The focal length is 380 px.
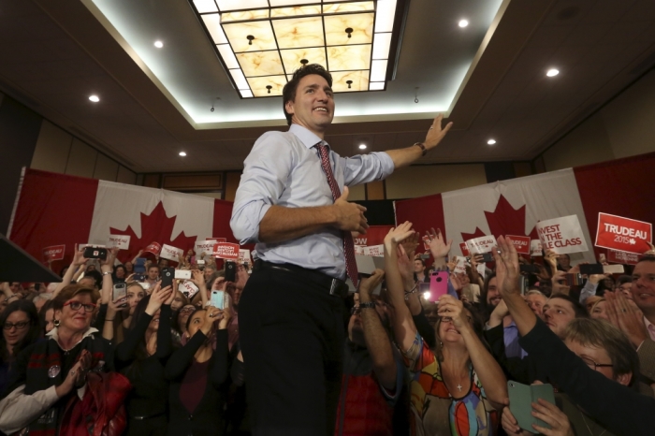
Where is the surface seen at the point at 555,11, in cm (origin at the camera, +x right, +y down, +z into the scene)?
(233, -211, 386)

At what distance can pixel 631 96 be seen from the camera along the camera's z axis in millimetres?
5195

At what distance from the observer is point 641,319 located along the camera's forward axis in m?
1.60

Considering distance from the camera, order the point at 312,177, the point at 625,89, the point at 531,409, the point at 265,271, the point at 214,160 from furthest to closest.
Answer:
the point at 214,160 → the point at 625,89 → the point at 531,409 → the point at 312,177 → the point at 265,271

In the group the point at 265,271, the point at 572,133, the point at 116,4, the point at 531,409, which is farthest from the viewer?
the point at 572,133

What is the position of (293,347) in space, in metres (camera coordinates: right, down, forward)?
(-0.06, 0.24, 0.71)

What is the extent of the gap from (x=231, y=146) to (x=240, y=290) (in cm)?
462

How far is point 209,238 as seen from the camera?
5.67 meters

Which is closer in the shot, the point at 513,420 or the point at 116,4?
the point at 513,420

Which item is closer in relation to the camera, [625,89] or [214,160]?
[625,89]

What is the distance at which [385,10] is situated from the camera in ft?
13.4

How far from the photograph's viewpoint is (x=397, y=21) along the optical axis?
416 centimetres

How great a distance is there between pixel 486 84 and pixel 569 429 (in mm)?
4879

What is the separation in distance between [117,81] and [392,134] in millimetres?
4138

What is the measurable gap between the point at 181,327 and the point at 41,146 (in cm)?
522

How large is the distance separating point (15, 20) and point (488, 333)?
5306mm

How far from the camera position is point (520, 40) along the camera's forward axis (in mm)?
4289

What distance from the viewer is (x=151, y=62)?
511 centimetres

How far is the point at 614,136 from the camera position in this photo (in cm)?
550

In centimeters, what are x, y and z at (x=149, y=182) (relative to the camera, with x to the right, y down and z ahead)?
(-394, -78, 835)

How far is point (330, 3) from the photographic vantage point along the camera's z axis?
3.94 meters

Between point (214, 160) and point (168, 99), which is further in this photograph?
point (214, 160)

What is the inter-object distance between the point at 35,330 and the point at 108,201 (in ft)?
12.3
